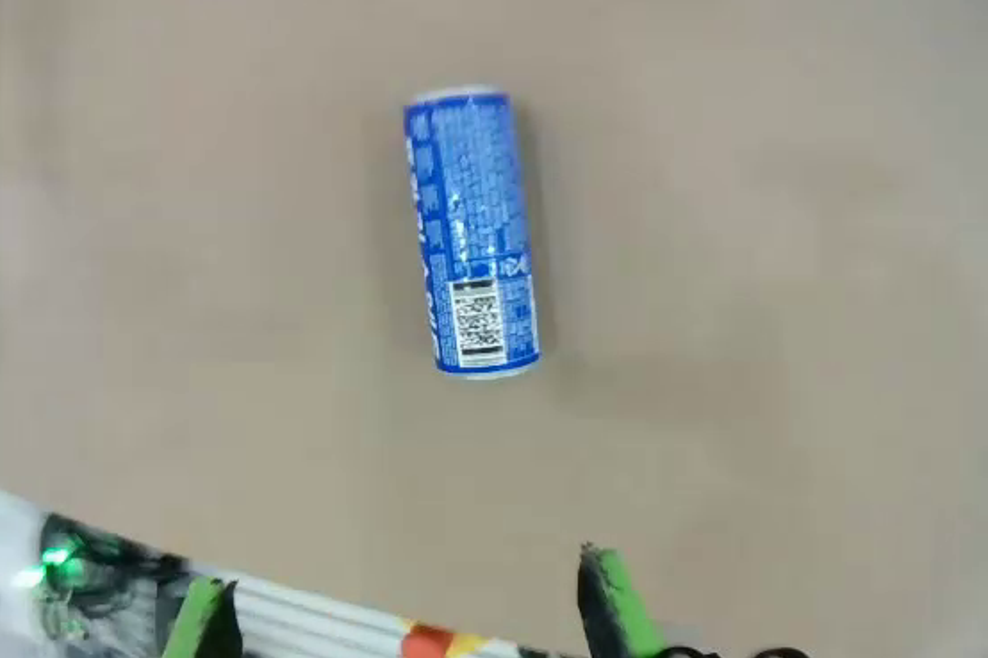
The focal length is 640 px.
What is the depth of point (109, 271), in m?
0.426
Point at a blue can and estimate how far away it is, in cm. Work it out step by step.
Position in the image: (466, 186)
Opposite edges: (454, 90), (492, 377)
Apparent size = sqrt((492 - 454)^2 + (377 - 90)^2) = 290 px
Physical size ≈ 13.5 cm
Depth = focal length * physical size / apparent size = 640 * 13.5 / 290 = 29.8 cm
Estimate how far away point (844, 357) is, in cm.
27.9
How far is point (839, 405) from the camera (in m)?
0.287
